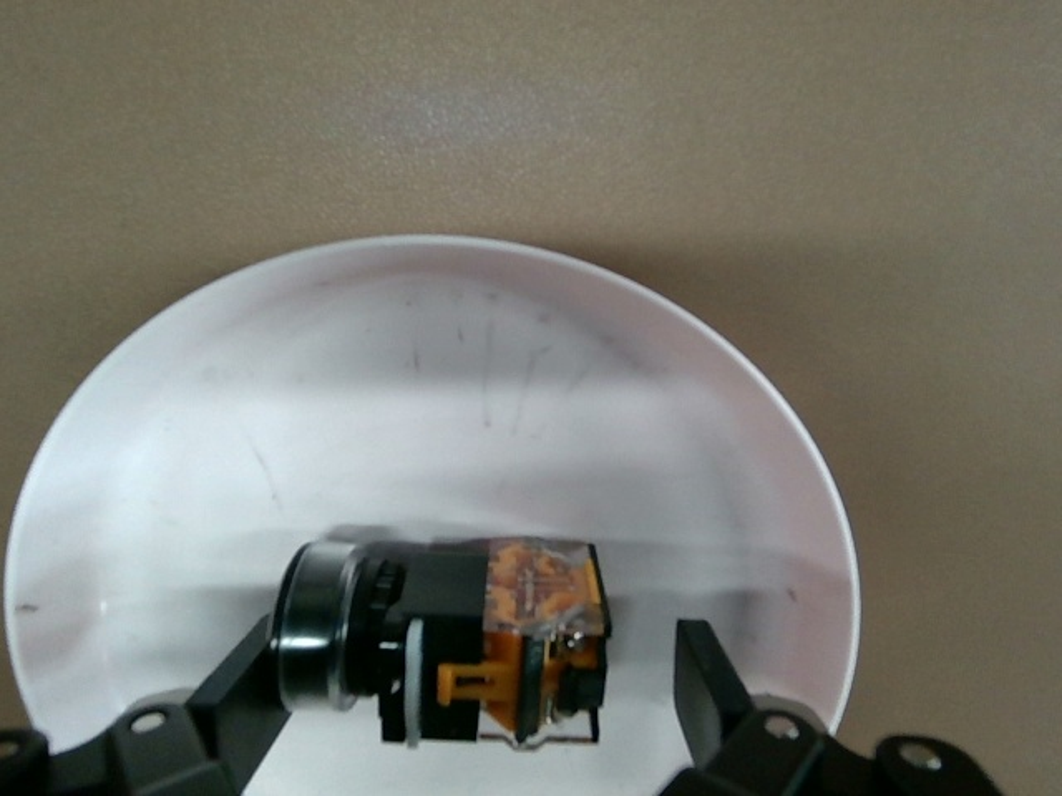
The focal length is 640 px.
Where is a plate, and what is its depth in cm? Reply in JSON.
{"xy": [415, 385], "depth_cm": 14.2}
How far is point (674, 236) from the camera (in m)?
0.137
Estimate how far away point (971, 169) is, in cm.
13.5
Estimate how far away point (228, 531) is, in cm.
15.0
